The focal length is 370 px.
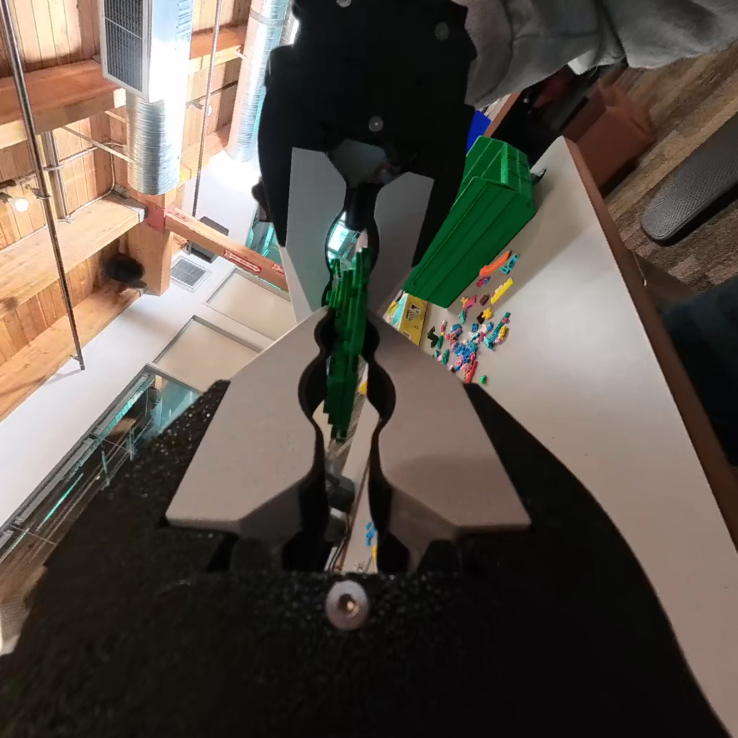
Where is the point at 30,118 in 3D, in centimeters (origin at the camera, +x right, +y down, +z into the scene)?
(-189.6, -140.2, 183.7)

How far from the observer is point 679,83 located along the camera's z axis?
1.669m

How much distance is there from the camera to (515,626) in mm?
51

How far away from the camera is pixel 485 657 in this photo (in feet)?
0.159

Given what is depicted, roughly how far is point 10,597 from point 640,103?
5834 millimetres

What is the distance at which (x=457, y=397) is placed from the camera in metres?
0.093

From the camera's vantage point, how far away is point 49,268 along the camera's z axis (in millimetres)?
2888

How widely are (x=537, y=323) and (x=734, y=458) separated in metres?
0.258

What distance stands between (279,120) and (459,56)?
0.076 meters

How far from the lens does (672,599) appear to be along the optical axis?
233mm

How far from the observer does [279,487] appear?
6.9 centimetres

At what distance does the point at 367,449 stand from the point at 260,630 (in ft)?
2.744

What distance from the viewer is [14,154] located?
2444mm

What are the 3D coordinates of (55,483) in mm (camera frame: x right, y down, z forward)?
(-2936, 1046, 3292)

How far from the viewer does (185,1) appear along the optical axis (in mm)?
2088

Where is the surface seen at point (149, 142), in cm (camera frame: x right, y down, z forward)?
(-168.4, -172.8, 258.4)
